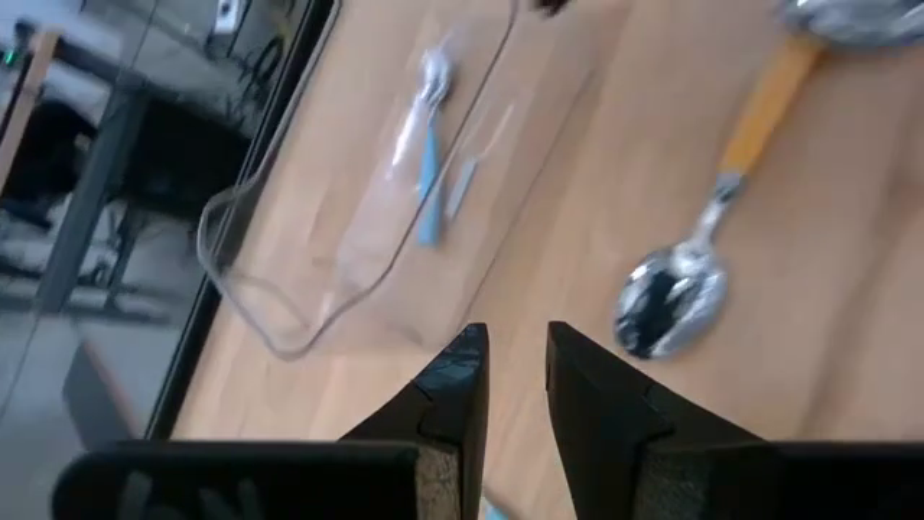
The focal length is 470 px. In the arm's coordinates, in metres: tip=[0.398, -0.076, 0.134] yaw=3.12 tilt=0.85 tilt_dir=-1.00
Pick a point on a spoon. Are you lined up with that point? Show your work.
Spoon: at (674, 289)
Going straight down, the gripper lands at: (649, 382)
Gap right in the picture: about 0.019 m
Gap up in the picture: about 0.040 m
Picture right, in the arm's axes = (cos(yaw), sin(yaw)) = (cos(3.12), sin(3.12)) = (-1.000, 0.022)
Picture up, in the arm's axes = (-sin(yaw), cos(yaw)) = (-0.022, -1.000)
Move = gap right * picture right + gap up * picture up = 0.019 * (-1.000, 0.022) + 0.040 * (-0.022, -1.000) = (-0.020, -0.040) m
New position = tip + move = (0.398, -0.076) + (-0.020, -0.040) = (0.378, -0.116) m
Length of the move = sqrt((-0.020)^2 + (-0.040)^2) = 0.045 m
Lined up (within 0.02 m)? 0.045 >= 0.02, so no
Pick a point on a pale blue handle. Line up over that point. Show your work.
Pale blue handle: at (430, 218)
Going straight down, the gripper lands at: (649, 382)
Gap right in the picture: about -0.137 m
Gap up in the picture: about 0.121 m
Picture right, in the arm's axes = (cos(yaw), sin(yaw)) = (cos(3.12), sin(3.12)) = (-1.000, 0.022)
Picture up, in the arm's axes = (-sin(yaw), cos(yaw)) = (-0.022, -1.000)
Move = gap right * picture right + gap up * picture up = -0.137 * (-1.000, 0.022) + 0.121 * (-0.022, -1.000) = (0.134, -0.124) m
New position = tip + move = (0.398, -0.076) + (0.134, -0.124) = (0.532, -0.200) m
Length of the move = sqrt(0.134^2 + (-0.124)^2) = 0.183 m
Already lined up (within 0.02 m)? 0.183 >= 0.02, so no
